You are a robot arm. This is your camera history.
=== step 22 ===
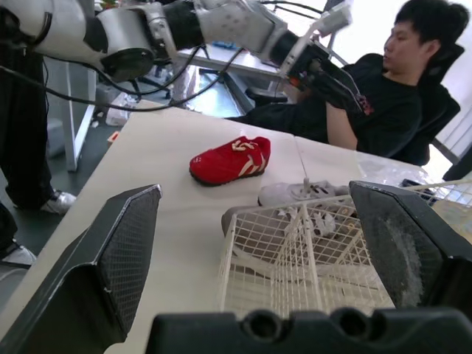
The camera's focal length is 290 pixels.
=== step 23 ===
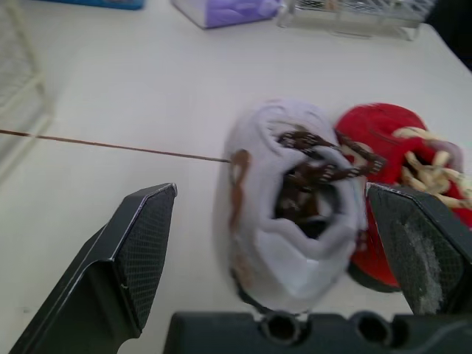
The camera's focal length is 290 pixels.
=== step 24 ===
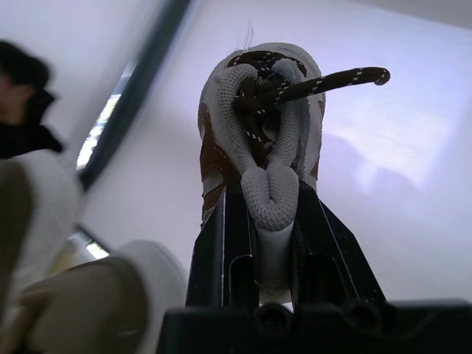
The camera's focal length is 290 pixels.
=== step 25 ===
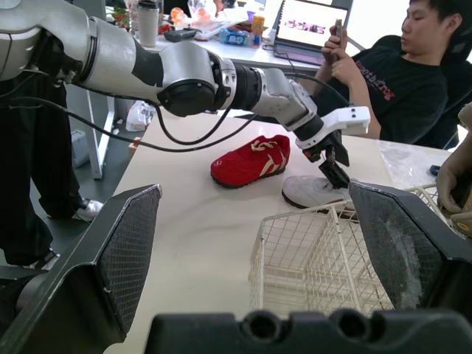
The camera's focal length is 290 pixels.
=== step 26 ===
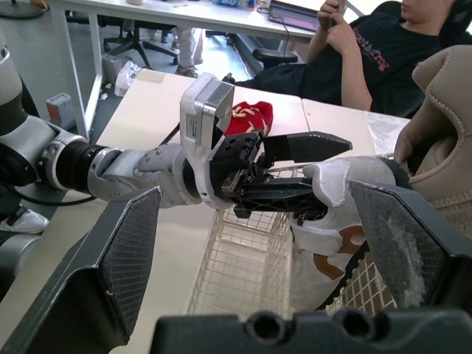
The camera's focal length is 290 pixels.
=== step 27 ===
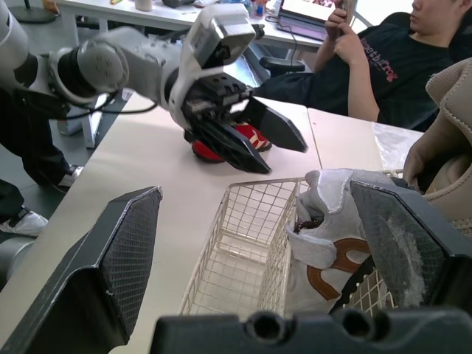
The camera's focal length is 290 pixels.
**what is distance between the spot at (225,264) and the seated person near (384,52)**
About 89.4 cm

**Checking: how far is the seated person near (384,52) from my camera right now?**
About 91.2 cm

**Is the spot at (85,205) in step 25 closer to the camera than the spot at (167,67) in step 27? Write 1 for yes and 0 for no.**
0

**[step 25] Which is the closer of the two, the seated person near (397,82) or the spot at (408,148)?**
The spot at (408,148)

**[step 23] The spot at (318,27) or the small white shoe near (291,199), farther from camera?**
The spot at (318,27)

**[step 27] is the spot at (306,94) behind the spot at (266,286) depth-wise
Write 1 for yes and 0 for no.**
1

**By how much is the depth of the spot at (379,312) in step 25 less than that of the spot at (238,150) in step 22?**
46.5 cm

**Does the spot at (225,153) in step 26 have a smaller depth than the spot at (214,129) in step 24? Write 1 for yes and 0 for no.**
0

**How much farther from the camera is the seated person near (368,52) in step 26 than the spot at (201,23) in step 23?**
57.0 cm

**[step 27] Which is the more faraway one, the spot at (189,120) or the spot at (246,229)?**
The spot at (246,229)

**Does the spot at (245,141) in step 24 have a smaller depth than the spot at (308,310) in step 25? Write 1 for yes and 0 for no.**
1

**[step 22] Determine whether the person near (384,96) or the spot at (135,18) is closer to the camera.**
The spot at (135,18)

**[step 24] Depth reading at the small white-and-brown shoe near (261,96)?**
About 9.0 cm

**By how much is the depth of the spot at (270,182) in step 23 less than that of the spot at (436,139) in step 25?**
76.6 cm

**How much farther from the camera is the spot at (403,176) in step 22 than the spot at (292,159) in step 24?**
61.6 cm

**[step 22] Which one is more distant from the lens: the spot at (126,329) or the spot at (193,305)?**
The spot at (193,305)

